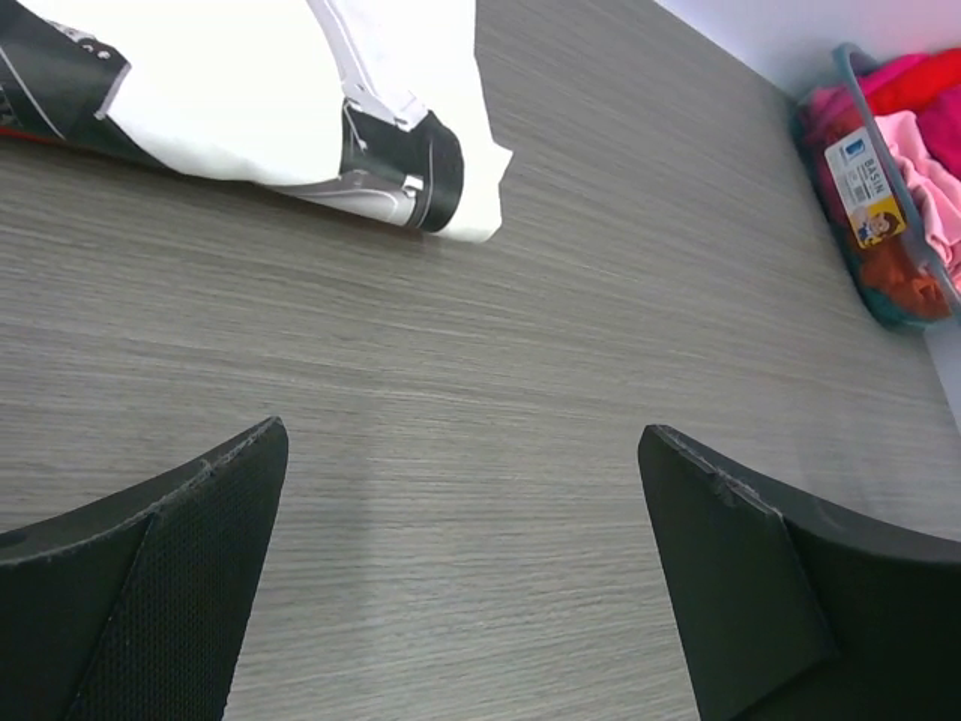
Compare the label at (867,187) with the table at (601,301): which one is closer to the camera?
The nearer one is the table.
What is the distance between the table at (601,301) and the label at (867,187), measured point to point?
Looks like 44.0 centimeters.
